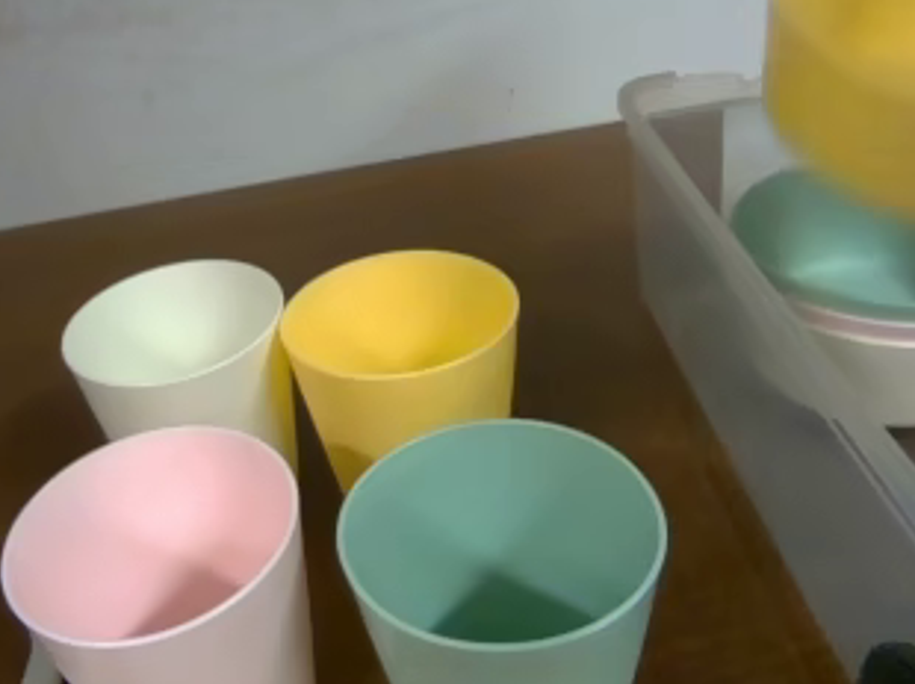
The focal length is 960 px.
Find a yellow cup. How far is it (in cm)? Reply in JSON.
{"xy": [405, 316], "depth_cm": 34.6}
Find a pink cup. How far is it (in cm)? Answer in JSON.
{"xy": [154, 591], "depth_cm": 28.7}
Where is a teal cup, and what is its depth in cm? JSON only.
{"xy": [503, 517], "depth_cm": 26.8}
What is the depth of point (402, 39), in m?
0.579
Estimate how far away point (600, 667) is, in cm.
21.1
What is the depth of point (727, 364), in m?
0.331
